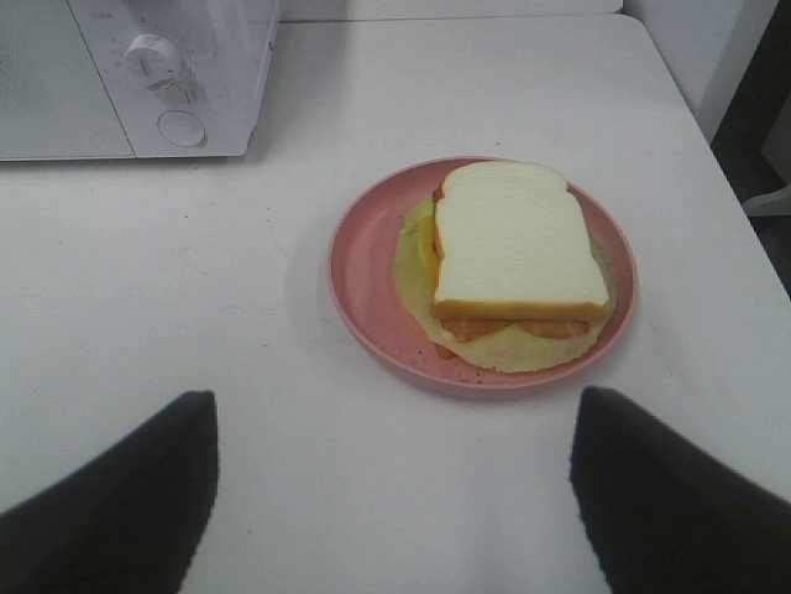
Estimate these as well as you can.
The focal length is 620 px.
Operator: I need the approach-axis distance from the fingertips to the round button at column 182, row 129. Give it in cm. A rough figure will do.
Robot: 41 cm
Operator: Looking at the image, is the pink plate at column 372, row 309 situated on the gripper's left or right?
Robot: left
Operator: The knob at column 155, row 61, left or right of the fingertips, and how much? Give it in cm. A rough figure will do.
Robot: left by 16 cm
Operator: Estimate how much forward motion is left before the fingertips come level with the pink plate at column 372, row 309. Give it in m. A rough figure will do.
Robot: 0.29 m
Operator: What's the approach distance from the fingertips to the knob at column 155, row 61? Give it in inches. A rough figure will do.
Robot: 14 in
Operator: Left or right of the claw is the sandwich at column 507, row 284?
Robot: right
